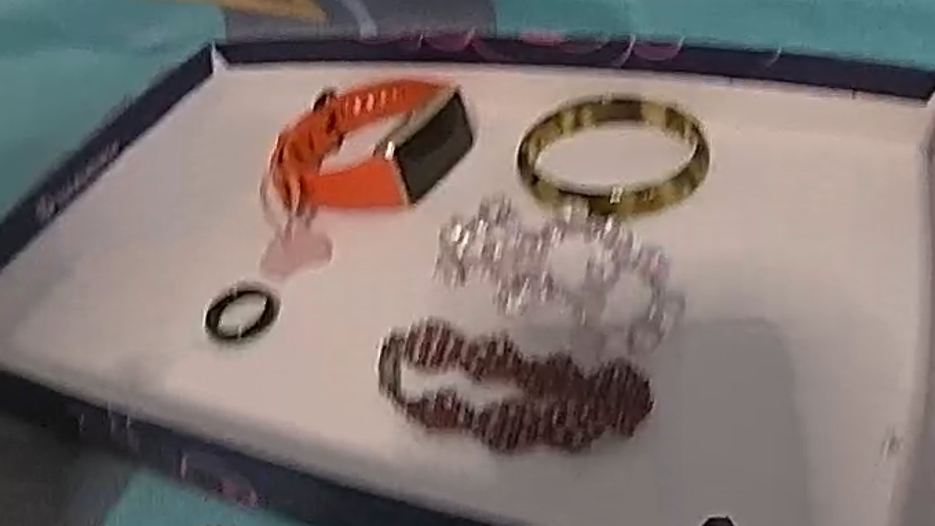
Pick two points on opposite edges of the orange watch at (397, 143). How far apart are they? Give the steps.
True span ≈ 6.8 cm
Endpoints: (273, 152), (472, 138)
Span in pixels = sqrt((472 - 273)^2 + (152 - 138)^2) = 199 px
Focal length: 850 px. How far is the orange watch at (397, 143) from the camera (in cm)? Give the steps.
Depth = focal length * true span / span in pixels = 850 * 6.8 / 199 = 29.0 cm
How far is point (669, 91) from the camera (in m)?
0.271
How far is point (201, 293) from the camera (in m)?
0.260
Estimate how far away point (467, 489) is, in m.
0.189
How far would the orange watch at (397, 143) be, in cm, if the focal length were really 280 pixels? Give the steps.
Depth = focal length * true span / span in pixels = 280 * 6.8 / 199 = 9.6 cm
